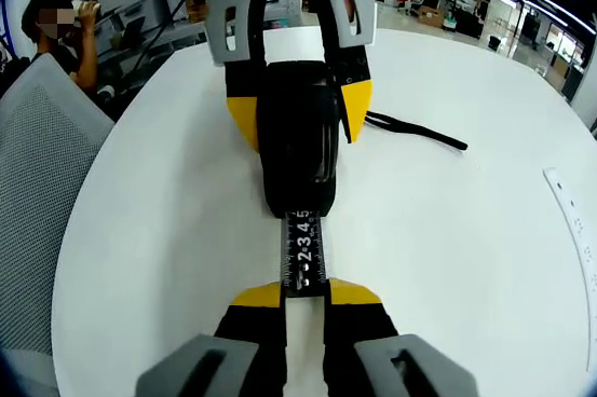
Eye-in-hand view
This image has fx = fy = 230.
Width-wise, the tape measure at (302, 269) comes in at 2.4 cm.
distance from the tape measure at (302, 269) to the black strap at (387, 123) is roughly 15.9 cm
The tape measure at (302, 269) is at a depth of 12.0 cm.
